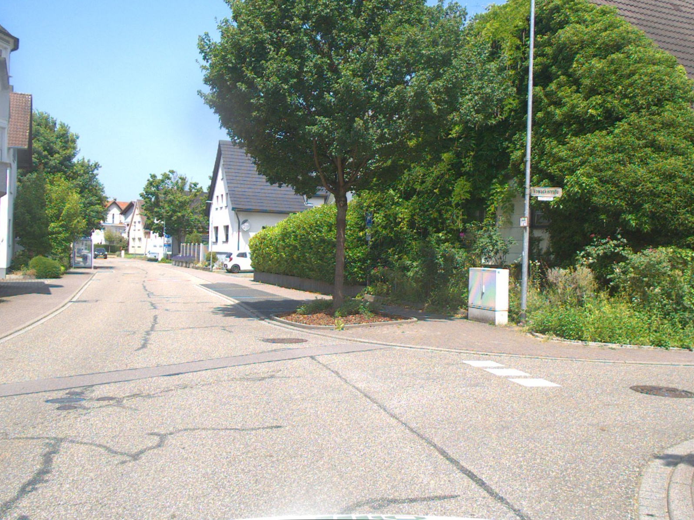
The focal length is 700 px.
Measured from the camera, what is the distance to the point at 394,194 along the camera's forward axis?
21849mm

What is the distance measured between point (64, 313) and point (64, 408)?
11.0 meters

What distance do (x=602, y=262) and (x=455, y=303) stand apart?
3.89m

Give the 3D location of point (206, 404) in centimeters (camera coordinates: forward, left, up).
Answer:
(700, 141, -138)

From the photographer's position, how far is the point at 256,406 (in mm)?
6948

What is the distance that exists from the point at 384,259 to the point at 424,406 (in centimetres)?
1602

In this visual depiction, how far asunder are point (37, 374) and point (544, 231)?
1370 cm

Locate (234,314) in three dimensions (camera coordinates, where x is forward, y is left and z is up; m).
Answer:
(16.93, 2.74, -1.27)

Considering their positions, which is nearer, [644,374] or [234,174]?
[644,374]

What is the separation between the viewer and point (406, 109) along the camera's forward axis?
43.7ft

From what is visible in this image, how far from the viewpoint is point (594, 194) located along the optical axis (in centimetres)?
1442

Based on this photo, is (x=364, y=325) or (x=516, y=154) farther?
(x=516, y=154)

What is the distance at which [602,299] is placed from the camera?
542 inches

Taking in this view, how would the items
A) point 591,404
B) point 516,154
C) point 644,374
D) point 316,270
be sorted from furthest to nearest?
1. point 316,270
2. point 516,154
3. point 644,374
4. point 591,404

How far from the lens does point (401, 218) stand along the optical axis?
2181cm

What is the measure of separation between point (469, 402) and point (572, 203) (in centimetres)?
901

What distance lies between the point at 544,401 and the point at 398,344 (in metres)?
4.59

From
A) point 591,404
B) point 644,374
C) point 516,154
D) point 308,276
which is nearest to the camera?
point 591,404

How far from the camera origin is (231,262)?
48799mm

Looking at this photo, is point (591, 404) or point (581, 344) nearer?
point (591, 404)

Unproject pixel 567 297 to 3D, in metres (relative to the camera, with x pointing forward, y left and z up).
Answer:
(14.01, -4.37, -0.70)

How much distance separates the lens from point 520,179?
1782 centimetres

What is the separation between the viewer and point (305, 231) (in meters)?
26.9
